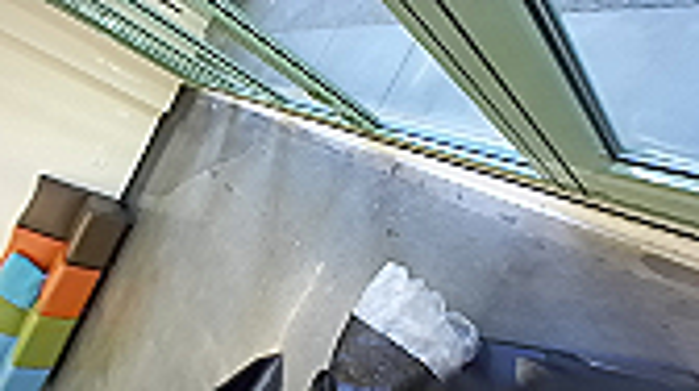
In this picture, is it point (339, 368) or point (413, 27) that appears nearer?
point (413, 27)

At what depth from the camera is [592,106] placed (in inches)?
24.02

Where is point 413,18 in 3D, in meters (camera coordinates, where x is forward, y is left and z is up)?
(0.562, -0.098, 0.266)

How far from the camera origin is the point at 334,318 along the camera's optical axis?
140.3 centimetres

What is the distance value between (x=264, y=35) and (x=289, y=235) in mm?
916

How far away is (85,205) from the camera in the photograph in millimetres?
3077

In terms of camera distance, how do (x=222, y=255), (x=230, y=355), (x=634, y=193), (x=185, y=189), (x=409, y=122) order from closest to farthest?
(x=634, y=193), (x=409, y=122), (x=230, y=355), (x=222, y=255), (x=185, y=189)

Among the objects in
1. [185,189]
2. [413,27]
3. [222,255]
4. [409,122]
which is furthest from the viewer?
[185,189]

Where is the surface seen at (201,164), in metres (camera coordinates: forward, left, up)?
(2.776, 1.084, 0.231)

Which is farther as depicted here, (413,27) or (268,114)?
(268,114)

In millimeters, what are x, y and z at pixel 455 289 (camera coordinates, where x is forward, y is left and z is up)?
(1126, -322, -282)

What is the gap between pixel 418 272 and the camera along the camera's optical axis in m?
1.23

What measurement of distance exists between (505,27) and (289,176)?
5.050 ft

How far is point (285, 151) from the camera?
2.06 m

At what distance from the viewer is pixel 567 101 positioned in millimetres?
599

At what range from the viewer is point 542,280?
3.207 feet

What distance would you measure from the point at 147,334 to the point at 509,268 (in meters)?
2.29

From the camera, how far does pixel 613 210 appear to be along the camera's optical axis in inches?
35.73

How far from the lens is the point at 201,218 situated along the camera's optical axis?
2.46 meters

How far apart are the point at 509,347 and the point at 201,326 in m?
1.63

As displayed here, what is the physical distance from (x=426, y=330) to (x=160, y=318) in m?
2.08

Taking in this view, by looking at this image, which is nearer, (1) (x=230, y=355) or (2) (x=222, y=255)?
(1) (x=230, y=355)

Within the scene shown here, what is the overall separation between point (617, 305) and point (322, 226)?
107.0 cm
